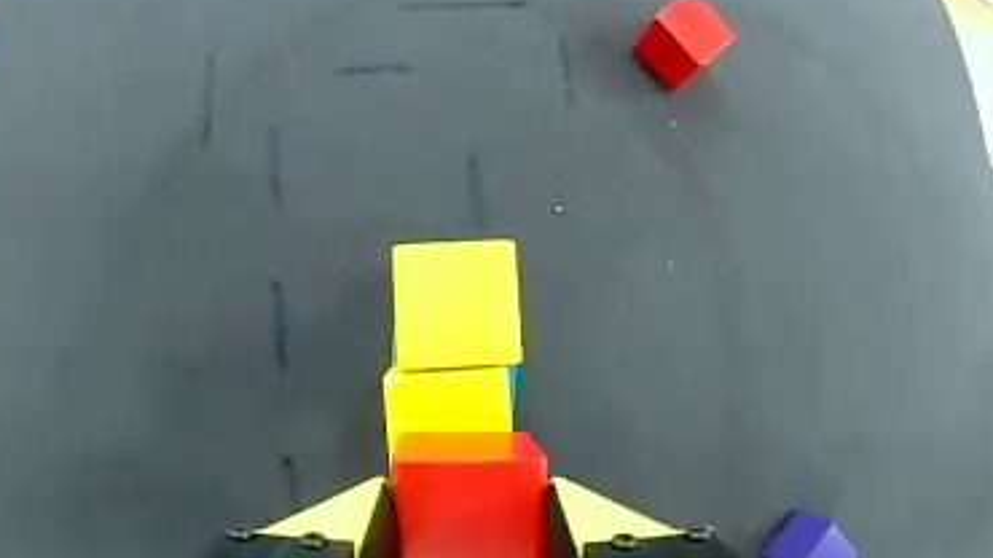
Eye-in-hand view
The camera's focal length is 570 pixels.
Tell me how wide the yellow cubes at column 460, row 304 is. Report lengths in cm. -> 3.0 cm
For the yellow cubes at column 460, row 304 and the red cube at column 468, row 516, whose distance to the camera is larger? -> the yellow cubes
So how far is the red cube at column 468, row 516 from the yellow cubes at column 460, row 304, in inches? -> 2.0 in
